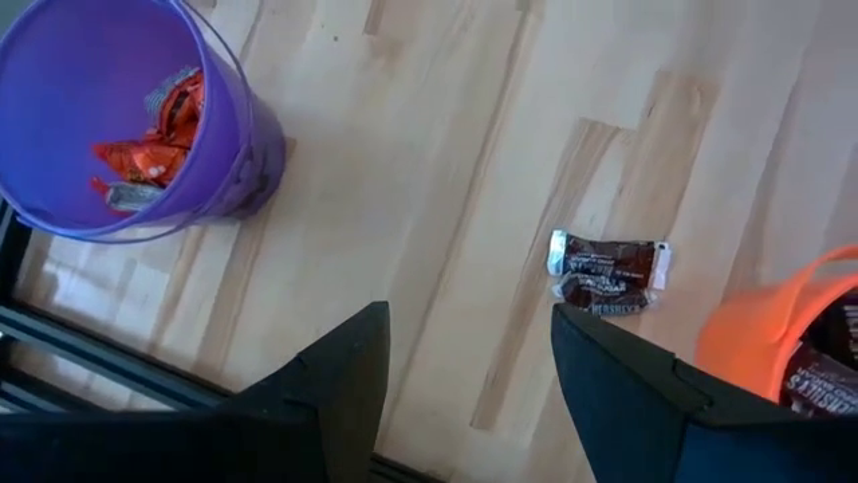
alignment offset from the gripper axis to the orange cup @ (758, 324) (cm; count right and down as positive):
14.4, 4.9
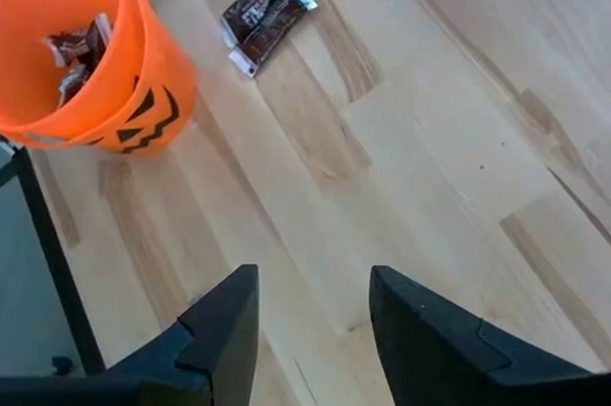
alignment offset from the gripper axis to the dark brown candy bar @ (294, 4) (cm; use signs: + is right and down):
-0.4, -9.3
